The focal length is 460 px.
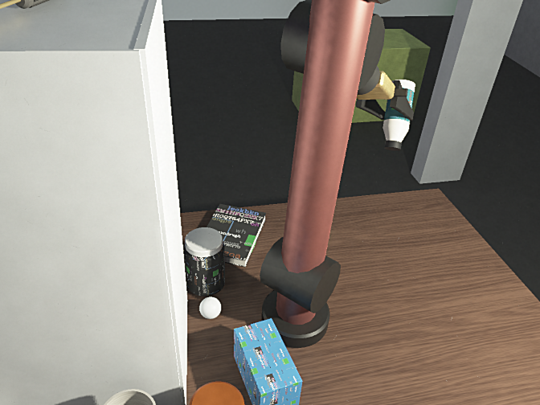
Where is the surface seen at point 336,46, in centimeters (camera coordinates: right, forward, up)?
(7.8, 54.2, 18.4)

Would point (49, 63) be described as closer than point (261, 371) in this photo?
Yes

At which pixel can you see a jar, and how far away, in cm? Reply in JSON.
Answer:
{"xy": [204, 261], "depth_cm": 84.0}

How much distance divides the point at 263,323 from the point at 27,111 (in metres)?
0.50

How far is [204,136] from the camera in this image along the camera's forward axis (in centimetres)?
283.7

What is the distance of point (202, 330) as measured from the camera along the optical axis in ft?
2.75

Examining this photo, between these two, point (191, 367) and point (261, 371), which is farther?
point (191, 367)

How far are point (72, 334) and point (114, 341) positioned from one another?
51 millimetres

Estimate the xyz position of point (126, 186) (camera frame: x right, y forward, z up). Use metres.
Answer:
(-0.142, 0.452, 0.015)

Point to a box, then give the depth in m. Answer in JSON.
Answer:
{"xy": [266, 365], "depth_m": 0.701}

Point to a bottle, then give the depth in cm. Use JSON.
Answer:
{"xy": [397, 120], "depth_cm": 85.6}

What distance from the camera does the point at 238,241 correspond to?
100.9 centimetres

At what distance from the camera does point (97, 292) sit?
53.2cm

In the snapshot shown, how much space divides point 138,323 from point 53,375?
155 millimetres

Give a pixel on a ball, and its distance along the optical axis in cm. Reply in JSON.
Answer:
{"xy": [210, 308], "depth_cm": 83.6}

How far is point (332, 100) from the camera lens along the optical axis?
579 mm

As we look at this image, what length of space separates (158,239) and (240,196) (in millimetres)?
1851

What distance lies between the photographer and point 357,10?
20.52 inches

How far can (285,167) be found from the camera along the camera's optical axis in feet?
8.49

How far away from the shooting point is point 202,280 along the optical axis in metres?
0.87

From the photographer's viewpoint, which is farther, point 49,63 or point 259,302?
point 259,302
